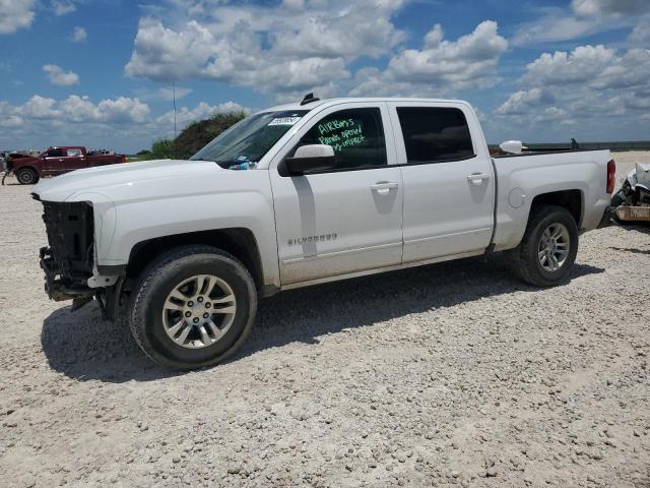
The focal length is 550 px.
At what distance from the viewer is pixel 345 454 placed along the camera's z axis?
2977 mm

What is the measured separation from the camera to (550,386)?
3.69 meters

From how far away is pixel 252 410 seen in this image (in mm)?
3484

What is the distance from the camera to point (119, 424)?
11.1ft

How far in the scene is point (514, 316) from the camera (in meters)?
5.06

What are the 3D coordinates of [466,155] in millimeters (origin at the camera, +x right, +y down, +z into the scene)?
(1399, -877, 5383)

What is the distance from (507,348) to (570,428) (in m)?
1.18

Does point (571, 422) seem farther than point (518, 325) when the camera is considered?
No

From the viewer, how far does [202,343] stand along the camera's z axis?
406 centimetres

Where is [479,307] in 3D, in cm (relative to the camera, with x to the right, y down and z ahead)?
(151, 62, 533)

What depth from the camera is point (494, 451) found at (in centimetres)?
297

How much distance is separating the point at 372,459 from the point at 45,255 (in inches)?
127

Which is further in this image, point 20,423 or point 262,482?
point 20,423

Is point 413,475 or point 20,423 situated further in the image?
point 20,423

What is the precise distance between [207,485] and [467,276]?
4.39 m

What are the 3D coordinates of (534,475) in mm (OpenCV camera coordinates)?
(1065, 1174, 2770)

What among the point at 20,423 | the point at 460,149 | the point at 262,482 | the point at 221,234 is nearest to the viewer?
the point at 262,482

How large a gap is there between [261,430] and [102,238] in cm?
167

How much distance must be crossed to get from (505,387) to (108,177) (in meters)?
3.16

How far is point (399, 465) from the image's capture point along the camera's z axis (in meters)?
2.88

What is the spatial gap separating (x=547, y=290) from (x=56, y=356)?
4833mm

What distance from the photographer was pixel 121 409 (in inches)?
140

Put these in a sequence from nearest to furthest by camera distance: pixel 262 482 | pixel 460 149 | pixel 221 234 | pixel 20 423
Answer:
pixel 262 482, pixel 20 423, pixel 221 234, pixel 460 149
